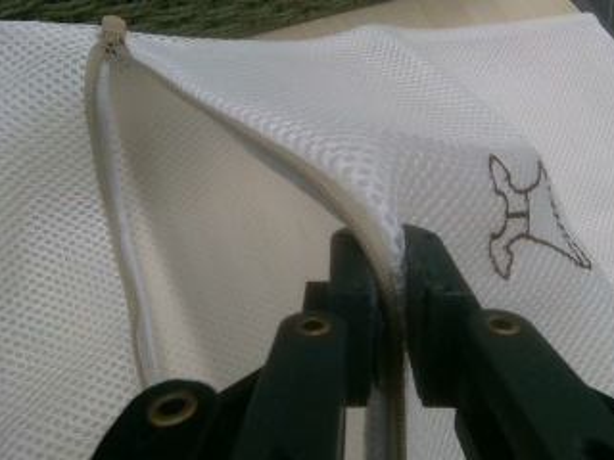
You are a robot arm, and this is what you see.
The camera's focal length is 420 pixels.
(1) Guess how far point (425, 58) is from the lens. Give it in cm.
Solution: Maybe 29.4 cm.
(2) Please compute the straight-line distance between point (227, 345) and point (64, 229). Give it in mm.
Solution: I get 101 mm.
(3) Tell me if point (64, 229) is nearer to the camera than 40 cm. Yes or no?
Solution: yes
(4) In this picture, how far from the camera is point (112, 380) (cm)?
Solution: About 19.4 cm.
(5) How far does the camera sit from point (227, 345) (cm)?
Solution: It's 20.3 cm away.
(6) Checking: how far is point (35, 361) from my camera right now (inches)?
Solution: 7.7 in or so.
